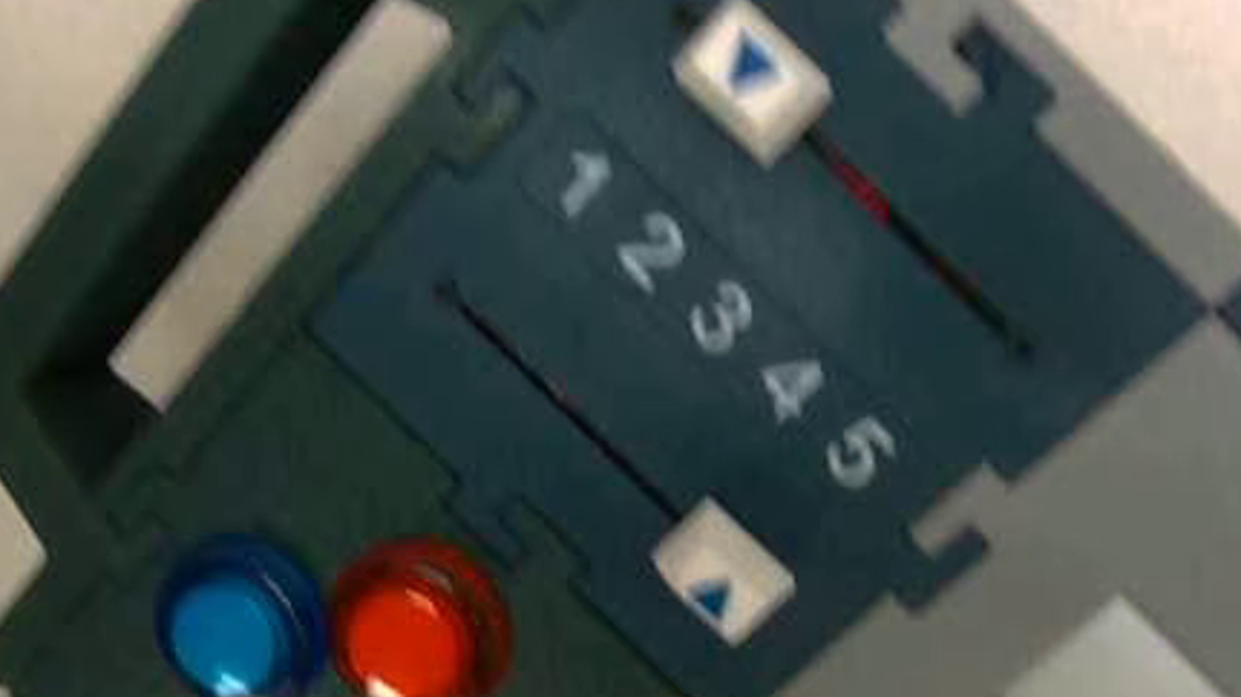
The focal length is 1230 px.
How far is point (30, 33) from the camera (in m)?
0.29
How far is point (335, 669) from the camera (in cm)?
21.6
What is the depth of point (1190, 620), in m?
0.19
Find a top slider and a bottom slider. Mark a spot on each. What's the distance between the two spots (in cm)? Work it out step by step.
Top slider: pixel (747, 79), depth ~ 16.5 cm
Bottom slider: pixel (724, 571), depth ~ 18.7 cm
Difference across the image ~ 6.7 cm
Depth difference = 18.7 - 16.5 = 2.2 cm
Straight-line distance = sqrt(difference across the image**2 + depth difference**2) = sqrt(6.7**2 + 2.2**2) = 7.1 cm
